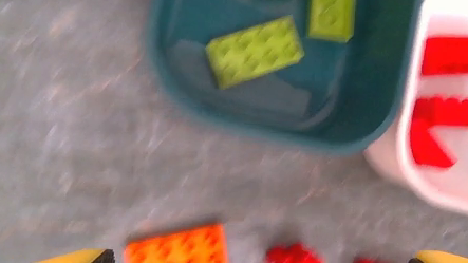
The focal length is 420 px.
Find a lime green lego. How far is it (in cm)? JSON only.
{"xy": [247, 54], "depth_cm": 28.8}
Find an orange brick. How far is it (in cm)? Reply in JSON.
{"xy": [172, 260], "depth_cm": 27.1}
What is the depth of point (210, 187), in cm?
29.1
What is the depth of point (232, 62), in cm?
28.4
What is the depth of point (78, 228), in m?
0.263
